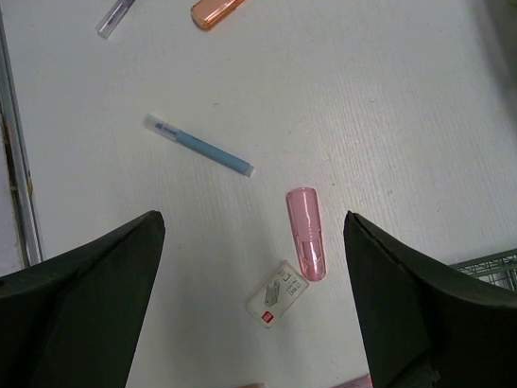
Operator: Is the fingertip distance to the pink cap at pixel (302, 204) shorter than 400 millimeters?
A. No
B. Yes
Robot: B
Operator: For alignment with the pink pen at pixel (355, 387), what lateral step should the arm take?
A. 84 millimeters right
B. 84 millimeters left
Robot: A
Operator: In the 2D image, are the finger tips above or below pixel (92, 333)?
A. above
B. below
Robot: A
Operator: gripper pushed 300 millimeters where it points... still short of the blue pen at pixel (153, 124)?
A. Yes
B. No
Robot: B
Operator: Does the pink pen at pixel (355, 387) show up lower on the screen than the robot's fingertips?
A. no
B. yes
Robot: B
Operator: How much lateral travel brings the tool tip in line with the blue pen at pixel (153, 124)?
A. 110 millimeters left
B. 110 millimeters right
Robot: A
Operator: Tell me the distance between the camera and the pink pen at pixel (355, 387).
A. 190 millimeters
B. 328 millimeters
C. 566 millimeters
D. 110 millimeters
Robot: B
